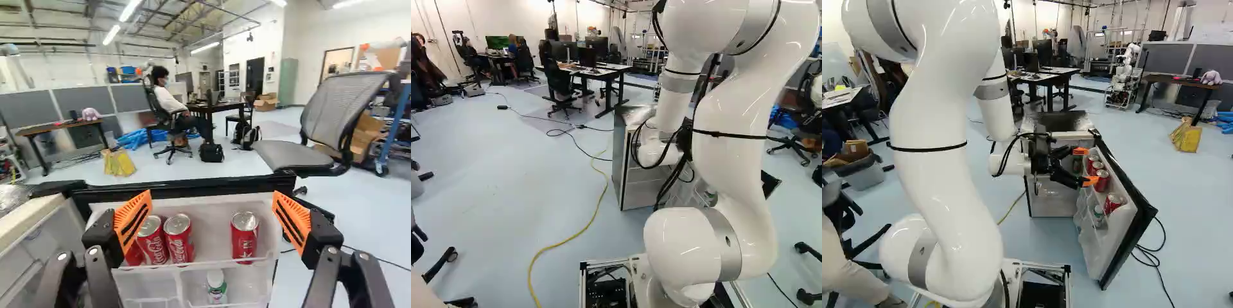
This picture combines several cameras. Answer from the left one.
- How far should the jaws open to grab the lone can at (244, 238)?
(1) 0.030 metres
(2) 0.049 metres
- 2
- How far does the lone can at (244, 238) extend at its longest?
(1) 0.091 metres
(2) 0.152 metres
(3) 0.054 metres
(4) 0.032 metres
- 1
